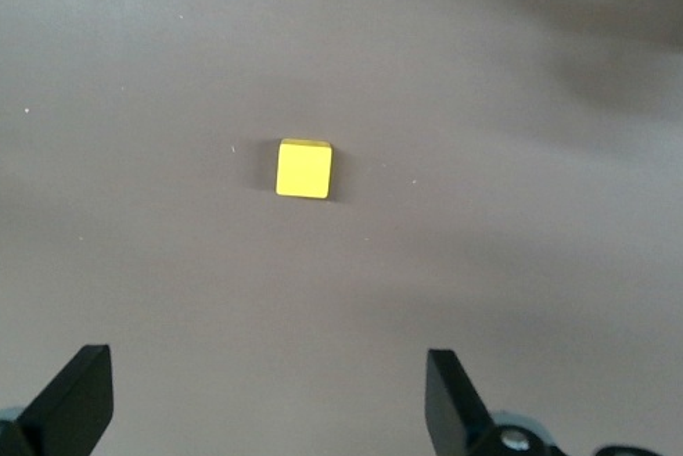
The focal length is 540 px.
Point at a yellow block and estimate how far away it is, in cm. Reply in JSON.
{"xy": [304, 158], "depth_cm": 51.7}
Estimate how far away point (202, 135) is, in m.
0.561
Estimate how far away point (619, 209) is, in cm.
56.0
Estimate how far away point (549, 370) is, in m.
0.591
